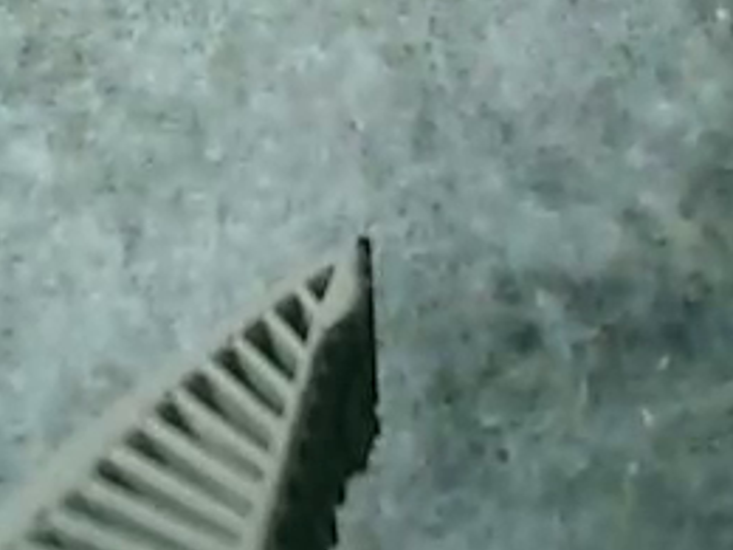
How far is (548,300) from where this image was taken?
0.147 m

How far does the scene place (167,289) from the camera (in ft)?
0.508

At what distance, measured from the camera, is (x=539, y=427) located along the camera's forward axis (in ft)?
0.480

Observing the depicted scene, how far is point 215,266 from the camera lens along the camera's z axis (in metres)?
0.154

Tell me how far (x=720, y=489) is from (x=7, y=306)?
0.281 ft

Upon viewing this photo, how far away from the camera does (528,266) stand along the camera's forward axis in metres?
0.147

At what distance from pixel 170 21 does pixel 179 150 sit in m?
0.016

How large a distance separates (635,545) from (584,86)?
0.053 metres

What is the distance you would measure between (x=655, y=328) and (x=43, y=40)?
82 millimetres

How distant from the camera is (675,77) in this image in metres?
0.146

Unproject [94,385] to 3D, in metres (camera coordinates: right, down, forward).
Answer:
(-0.031, 0.012, 0.155)

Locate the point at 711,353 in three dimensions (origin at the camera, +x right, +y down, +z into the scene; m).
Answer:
(0.039, 0.009, 0.143)

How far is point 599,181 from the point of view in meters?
0.147

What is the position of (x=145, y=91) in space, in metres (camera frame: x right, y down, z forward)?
(-0.027, -0.022, 0.157)

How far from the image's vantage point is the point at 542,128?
0.148 meters

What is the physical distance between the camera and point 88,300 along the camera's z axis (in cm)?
15.6
